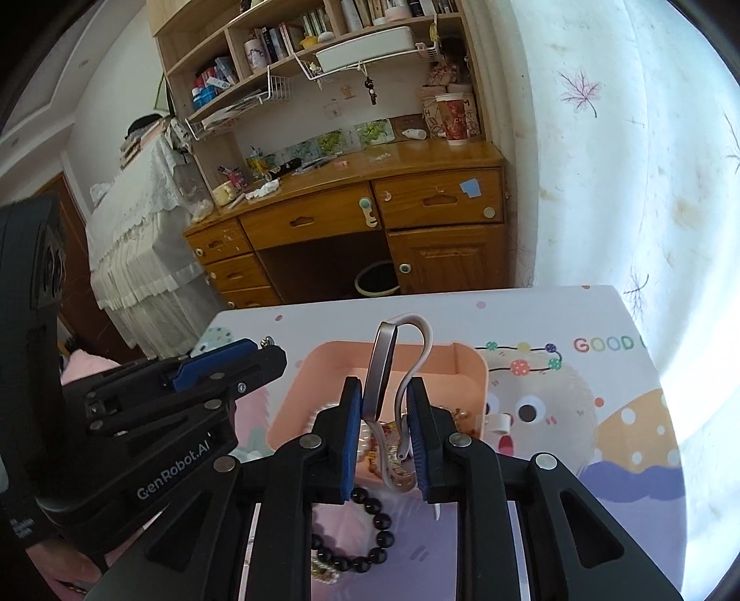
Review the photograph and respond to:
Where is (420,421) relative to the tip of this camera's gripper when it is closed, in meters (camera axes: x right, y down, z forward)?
(0.011, -0.003, -0.041)

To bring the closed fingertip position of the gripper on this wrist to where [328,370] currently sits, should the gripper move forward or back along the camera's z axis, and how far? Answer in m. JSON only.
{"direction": "forward", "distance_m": 0.172}

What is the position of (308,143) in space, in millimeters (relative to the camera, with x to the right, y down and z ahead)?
(-348, -822, 1122)

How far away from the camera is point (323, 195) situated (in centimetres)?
74.8

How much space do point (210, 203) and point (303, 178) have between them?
1.456 feet

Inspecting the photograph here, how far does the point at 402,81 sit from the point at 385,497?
128.8cm

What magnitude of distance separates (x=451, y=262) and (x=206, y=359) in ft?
2.541

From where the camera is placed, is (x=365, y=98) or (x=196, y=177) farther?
(x=196, y=177)

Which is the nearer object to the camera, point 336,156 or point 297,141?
point 336,156

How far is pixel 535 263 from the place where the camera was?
42.9 centimetres

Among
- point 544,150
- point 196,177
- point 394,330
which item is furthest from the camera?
point 196,177

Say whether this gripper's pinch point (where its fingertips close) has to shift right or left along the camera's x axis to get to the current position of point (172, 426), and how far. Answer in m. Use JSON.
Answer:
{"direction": "left", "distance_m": 0.068}

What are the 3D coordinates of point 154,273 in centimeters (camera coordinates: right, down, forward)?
(-106.8, -20.9, 100.2)

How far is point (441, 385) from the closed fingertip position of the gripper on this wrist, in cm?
15.8

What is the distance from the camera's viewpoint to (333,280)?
1.411 meters

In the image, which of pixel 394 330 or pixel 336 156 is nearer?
pixel 394 330

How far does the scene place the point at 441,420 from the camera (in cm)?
9.0

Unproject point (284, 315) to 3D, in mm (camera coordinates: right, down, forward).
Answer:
(-154, -5, 428)

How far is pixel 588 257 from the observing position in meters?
0.345

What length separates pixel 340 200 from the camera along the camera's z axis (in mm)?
751

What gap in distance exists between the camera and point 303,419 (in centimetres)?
26.5

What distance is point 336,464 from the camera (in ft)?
0.234

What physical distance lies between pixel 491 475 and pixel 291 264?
117.7 centimetres

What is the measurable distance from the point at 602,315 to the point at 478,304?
166 mm

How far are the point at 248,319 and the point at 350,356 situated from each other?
0.809 feet

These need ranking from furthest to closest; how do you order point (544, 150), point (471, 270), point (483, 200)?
1. point (471, 270)
2. point (483, 200)
3. point (544, 150)

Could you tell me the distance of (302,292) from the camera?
4.001ft
